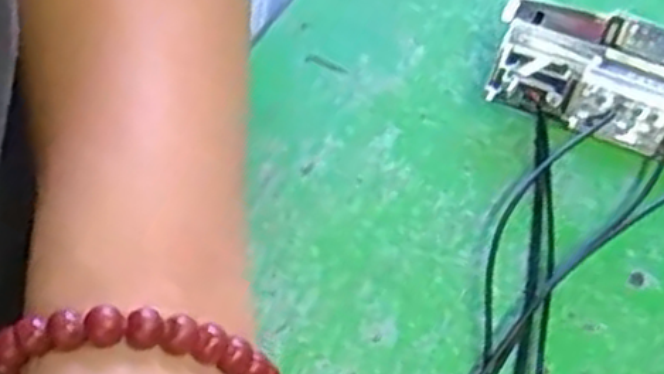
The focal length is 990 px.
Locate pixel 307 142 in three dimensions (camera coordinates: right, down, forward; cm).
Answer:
(-0.7, -1.3, 30.5)

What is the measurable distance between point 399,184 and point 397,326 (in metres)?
0.045

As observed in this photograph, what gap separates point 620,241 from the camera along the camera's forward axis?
11.44 inches

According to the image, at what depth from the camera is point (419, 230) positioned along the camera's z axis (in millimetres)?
292

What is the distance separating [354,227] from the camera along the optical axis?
0.291m

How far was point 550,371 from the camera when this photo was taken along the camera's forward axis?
0.895ft

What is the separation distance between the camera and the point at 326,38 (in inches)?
12.82

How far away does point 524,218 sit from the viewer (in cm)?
29.5

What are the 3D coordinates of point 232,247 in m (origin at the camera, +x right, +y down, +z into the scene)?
(-0.023, 0.014, 0.226)

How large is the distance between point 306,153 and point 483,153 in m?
0.054

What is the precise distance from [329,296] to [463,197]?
52 millimetres

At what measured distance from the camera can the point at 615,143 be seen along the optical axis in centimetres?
30.9

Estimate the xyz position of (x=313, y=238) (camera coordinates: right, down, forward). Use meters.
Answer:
(-0.005, 0.015, 0.291)

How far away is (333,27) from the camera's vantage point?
327 millimetres

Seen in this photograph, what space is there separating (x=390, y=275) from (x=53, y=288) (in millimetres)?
116

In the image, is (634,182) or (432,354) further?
(634,182)

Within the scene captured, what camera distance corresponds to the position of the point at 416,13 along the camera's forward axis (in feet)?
1.084
